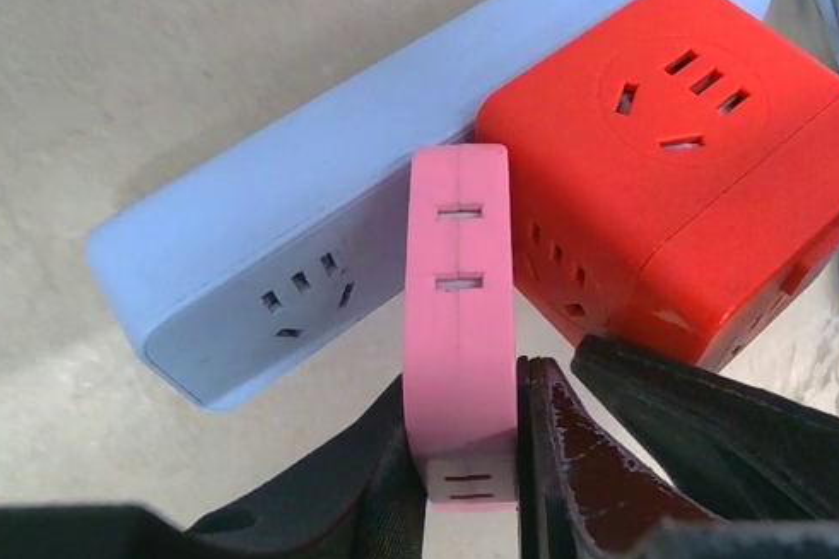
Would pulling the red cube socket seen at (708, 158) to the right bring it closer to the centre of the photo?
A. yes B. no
B
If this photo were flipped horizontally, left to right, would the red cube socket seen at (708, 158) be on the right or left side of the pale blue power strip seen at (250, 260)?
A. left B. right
A
